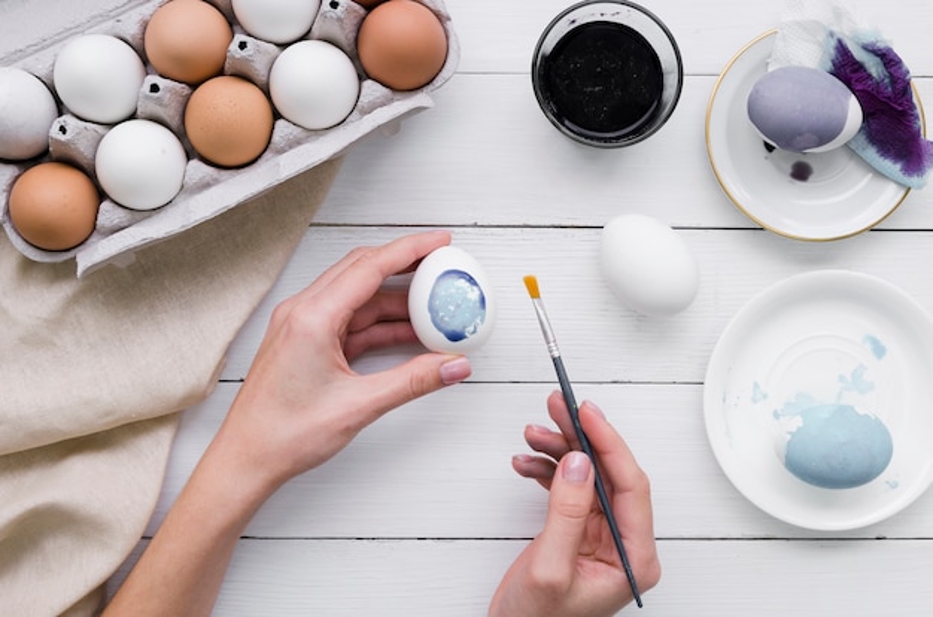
Please tell me the depth of the brown egg at column 54, row 206 as seen from the camera. Use centimeters. Number only. -> 70.3
Estimate how far from the lens the lavender dyed egg at column 804, row 109 is. Use centimeters. Number only. -> 72.5
what is distance of point column 604, row 103 to the camera
Use centimeters. Number only. -> 74.8
Please verify whether the lens is less than 200cm from point column 301, row 395. -> Yes.
How far off is the brown egg at column 54, row 206 from the lavender dyed egg at column 804, row 109 in centimeters? Number only. -> 37.9
From the camera, how far is point column 599, row 157 in centimeters? Number only. -> 77.5
How far from the camera would you say point column 808, row 122 is in centimeters? Number only. -> 72.6
Compute the norm of the vector from point column 808, row 122 to point column 599, row 157. Use centimeters. Number only. -> 11.3
